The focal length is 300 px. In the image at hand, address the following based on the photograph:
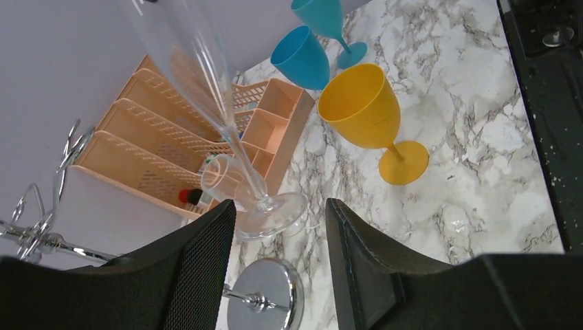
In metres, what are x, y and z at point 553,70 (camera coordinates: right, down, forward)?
(0.327, -0.124, 0.371)

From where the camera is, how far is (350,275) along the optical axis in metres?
0.094

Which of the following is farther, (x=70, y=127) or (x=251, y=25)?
(x=251, y=25)

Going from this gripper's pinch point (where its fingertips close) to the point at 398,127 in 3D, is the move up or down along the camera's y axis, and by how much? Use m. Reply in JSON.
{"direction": "up", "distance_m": 0.068}

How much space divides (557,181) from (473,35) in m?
0.280

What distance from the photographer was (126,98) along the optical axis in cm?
67.1

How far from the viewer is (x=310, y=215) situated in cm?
50.4

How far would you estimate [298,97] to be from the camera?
0.626m

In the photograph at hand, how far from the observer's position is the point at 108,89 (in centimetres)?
69.7

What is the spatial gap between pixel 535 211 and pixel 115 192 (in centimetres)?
75.1

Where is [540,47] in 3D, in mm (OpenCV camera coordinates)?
(326, -160, 391)

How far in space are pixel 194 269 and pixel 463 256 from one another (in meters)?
0.338

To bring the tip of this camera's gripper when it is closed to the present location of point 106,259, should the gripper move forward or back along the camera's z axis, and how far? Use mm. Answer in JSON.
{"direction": "forward", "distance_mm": 133}

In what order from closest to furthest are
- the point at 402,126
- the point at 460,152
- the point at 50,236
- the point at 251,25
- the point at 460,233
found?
the point at 50,236
the point at 460,233
the point at 460,152
the point at 402,126
the point at 251,25

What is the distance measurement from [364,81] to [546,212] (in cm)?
24.0

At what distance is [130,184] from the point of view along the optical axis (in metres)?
0.678

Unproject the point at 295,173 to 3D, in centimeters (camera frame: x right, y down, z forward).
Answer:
(0.2, 1.0, 58.3)

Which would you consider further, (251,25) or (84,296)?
(251,25)

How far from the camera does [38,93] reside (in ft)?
1.933

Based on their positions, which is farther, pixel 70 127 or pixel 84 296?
pixel 70 127

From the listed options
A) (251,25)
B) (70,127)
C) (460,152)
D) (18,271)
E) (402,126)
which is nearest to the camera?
(18,271)

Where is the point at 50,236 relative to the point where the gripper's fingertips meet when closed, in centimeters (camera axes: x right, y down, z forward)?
(-21.7, 4.3, 12.1)

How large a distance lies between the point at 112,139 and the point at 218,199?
35.5cm

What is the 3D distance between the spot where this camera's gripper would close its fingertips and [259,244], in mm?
420

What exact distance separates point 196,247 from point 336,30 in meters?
0.591

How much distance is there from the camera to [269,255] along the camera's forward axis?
0.520m

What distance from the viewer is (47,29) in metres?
0.623
